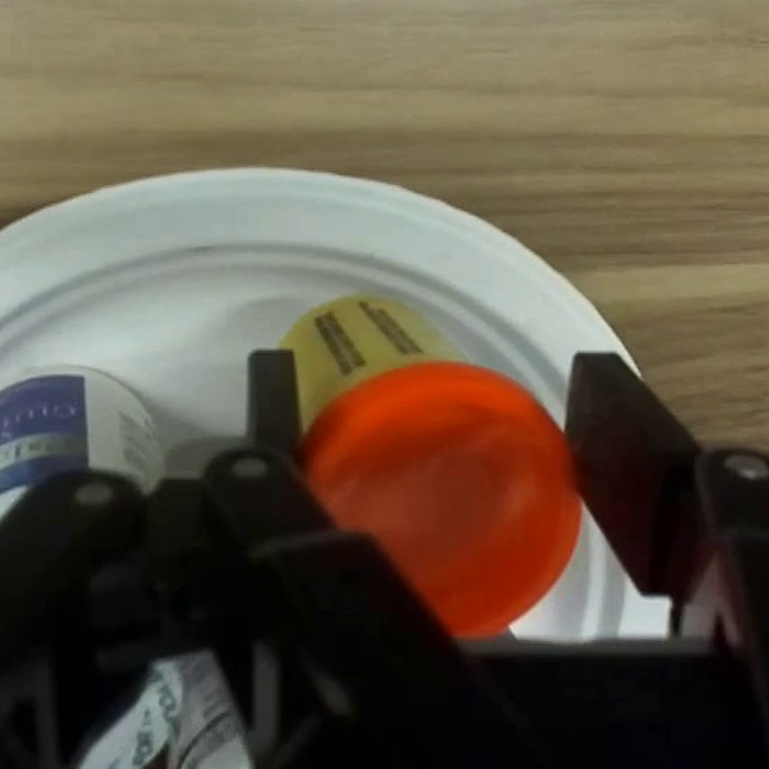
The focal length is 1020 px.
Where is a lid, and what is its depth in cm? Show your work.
Pixel: (451, 505)
Endpoints: (360, 385), (557, 577)
Apparent size = √((557 − 360)² + (577 − 385)²) = 275 px
Physical size ≈ 4.6 cm
Distance = focal length × physical size / apparent size = 1020 × 4.6 / 275 = 17.1 cm
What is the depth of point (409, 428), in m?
0.159
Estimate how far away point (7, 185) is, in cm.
22.1
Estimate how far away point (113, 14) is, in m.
0.215
